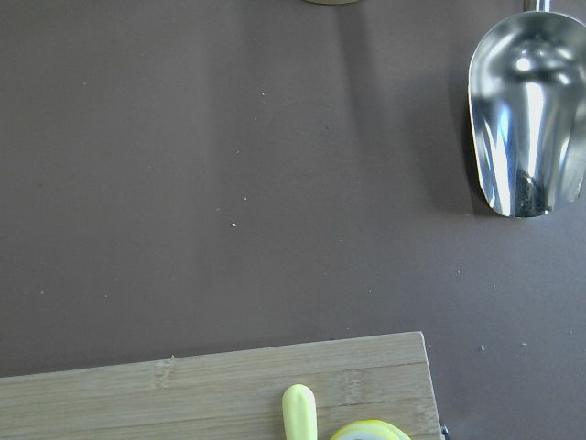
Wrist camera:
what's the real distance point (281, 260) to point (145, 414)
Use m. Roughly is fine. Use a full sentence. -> Measured point to point, point (281, 260) and point (145, 414) are 0.15 m apart.
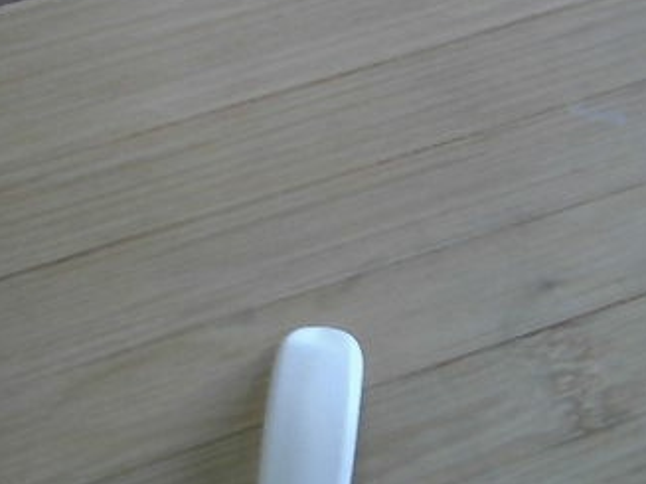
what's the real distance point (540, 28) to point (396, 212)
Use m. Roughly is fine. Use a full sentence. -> Measured point to point, point (540, 28) and point (396, 212) are 0.06 m apart.
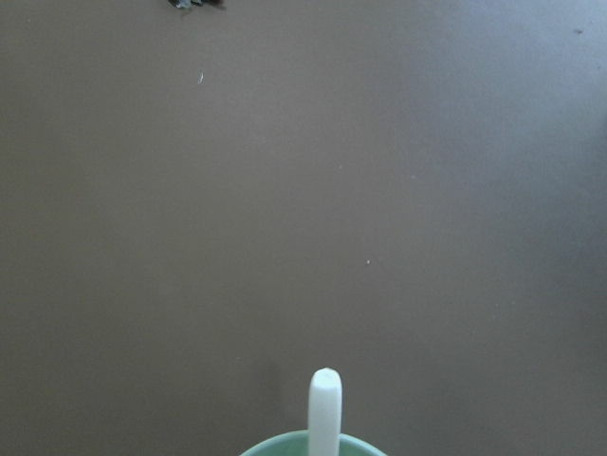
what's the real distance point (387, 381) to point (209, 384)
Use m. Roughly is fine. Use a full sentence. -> Measured point to point, point (387, 381) and point (209, 384) are 0.12 m apart.
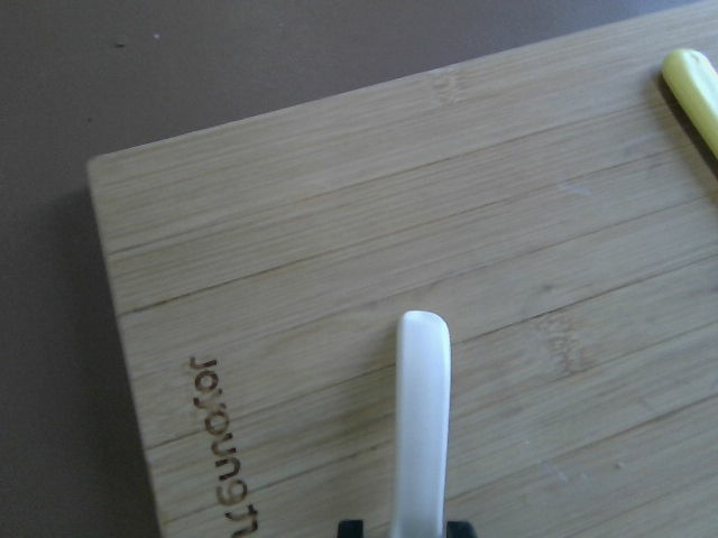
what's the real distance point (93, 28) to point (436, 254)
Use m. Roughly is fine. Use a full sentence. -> Measured point to point, point (93, 28) and point (436, 254) are 0.18 m apart.
